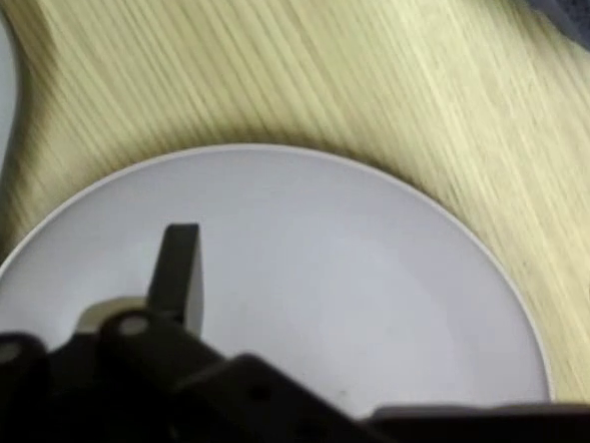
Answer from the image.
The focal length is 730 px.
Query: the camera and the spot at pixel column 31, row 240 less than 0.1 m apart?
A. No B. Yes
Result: A
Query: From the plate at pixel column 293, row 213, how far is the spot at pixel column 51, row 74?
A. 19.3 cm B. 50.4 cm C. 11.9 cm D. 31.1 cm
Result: C
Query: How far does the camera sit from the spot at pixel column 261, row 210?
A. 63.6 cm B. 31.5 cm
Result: B
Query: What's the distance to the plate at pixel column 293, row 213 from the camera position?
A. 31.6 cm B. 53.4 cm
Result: A
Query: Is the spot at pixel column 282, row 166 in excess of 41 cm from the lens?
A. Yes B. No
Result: B
